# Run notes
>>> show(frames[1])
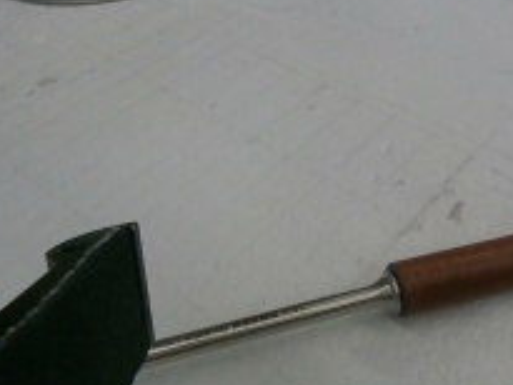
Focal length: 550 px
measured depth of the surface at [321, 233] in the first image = 7.7 in
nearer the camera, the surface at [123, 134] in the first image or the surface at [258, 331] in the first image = the surface at [258, 331] in the first image
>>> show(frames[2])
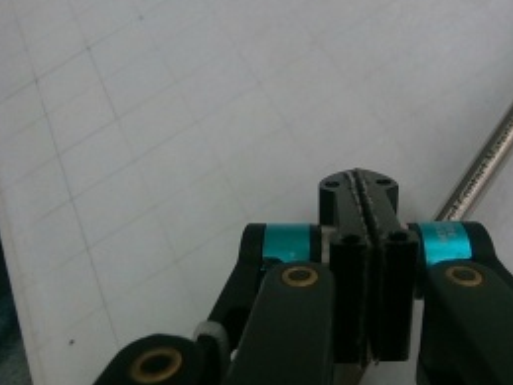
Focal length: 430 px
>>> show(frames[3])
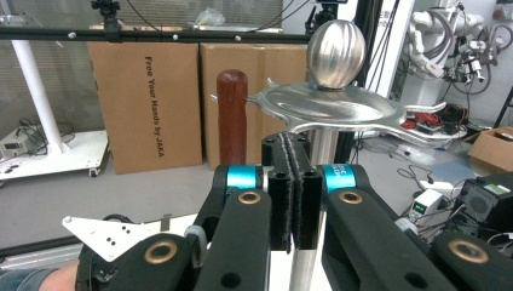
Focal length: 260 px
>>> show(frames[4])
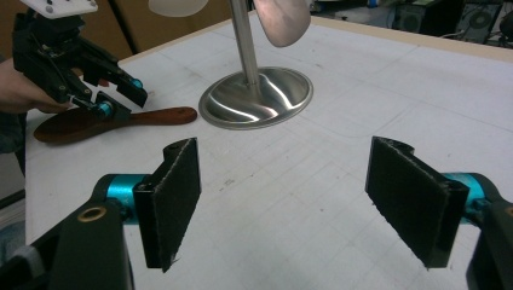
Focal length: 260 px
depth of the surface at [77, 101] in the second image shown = 6.5 in
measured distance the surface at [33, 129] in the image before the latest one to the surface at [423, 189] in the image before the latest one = 117.4 in
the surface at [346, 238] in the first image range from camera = 7.6 in
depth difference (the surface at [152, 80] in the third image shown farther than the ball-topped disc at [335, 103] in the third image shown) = 61.6 in
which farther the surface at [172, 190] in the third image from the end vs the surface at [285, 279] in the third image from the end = the surface at [172, 190] in the third image from the end
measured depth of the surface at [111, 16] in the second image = 7.0 in
